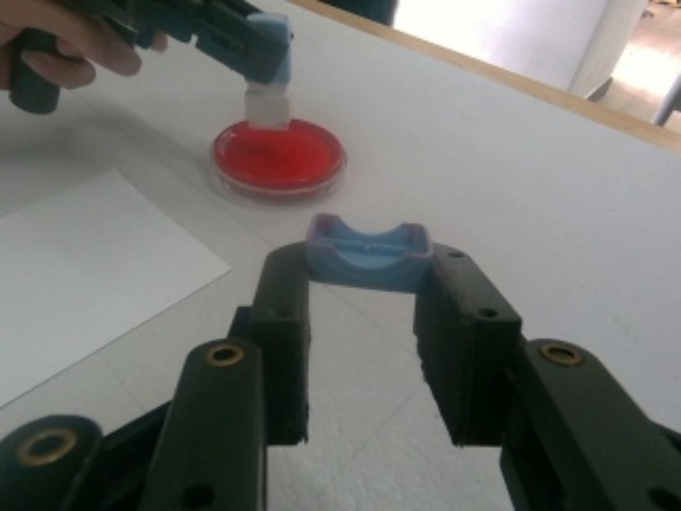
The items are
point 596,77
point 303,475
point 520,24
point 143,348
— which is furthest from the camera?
point 596,77

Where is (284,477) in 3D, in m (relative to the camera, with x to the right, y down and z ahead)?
(-0.018, 0.072, 0.149)

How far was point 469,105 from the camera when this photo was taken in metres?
0.375

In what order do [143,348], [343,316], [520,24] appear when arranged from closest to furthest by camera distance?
[143,348]
[343,316]
[520,24]

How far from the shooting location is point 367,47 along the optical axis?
0.449 meters

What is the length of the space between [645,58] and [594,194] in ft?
9.432

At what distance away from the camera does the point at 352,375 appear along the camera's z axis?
180 mm

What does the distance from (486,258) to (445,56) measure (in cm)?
33.7

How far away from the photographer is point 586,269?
0.243 m

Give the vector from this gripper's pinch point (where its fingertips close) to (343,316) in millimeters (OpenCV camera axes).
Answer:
(-3, 20, 89)

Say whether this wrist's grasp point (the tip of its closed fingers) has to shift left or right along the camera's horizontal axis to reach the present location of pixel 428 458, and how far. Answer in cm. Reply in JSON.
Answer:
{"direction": "right", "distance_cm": 2.6}

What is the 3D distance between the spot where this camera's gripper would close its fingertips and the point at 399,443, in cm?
7.9

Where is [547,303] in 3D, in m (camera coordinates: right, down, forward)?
(0.097, 0.023, 0.221)

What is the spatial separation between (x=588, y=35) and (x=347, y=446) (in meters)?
1.666

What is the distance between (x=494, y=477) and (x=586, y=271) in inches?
5.15

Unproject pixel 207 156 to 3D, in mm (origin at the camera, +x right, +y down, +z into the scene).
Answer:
(-82, -61, 281)

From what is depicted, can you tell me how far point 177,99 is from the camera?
0.332 meters

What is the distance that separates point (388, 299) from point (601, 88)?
7.273ft

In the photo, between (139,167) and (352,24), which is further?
(352,24)

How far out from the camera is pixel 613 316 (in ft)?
0.722

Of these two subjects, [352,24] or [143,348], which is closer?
[143,348]

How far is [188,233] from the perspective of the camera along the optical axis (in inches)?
9.01

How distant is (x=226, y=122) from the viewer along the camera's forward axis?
0.314 metres

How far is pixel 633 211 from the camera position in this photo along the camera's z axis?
0.942 feet

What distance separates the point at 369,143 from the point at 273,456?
21.9 cm

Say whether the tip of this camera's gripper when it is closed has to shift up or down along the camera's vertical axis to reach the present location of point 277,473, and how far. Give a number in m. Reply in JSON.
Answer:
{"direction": "down", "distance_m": 0.065}

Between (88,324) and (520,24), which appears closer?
(88,324)
